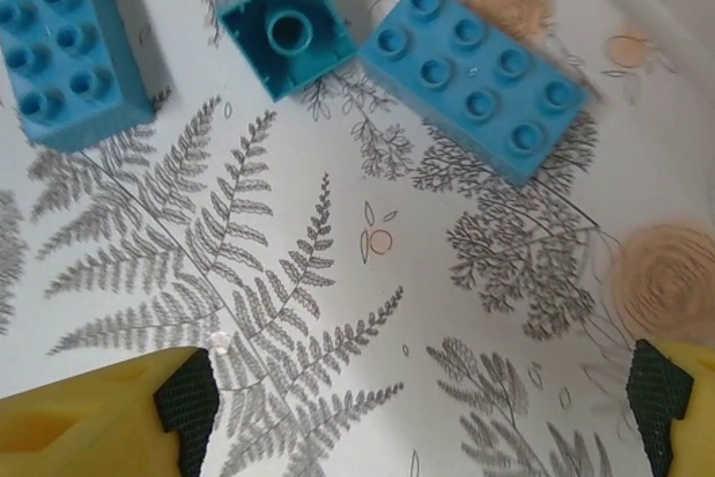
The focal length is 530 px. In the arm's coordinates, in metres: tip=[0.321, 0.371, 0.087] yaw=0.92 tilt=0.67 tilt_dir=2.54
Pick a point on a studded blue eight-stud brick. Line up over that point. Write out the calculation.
Studded blue eight-stud brick: at (483, 96)
Where the gripper would land: (428, 338)
Offset right in the image ≈ 0.018 m
Offset up in the image ≈ 0.068 m
Image right, in the arm's axes = (cos(yaw), sin(yaw)) = (cos(0.92), sin(0.92)) = (0.606, 0.796)
Image up, in the arm's axes = (-sin(yaw), cos(yaw)) = (-0.796, 0.606)
Move = offset right × image right + offset up × image up = 0.018 × (0.606, 0.796) + 0.068 × (-0.796, 0.606) = (-0.043, 0.056) m
New position = tip + move = (0.321, 0.371) + (-0.043, 0.056) = (0.278, 0.427) m
Length of the move = √((-0.043)² + 0.056²) = 0.071 m
Lined up before the move (within 0.02 m)? 0.071 ≥ 0.02, so no
